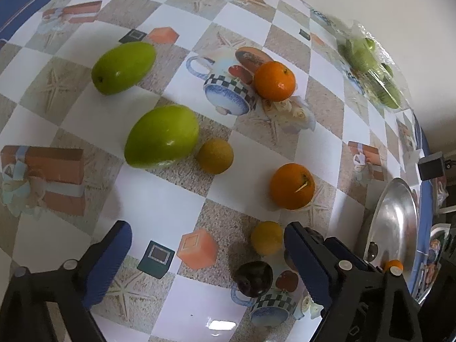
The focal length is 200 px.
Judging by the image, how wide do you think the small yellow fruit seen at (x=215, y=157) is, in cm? Approx. 2.5 cm
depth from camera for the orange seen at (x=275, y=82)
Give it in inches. Approx. 6.2 in
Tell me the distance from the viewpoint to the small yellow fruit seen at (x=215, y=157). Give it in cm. Approx. 13.6 cm
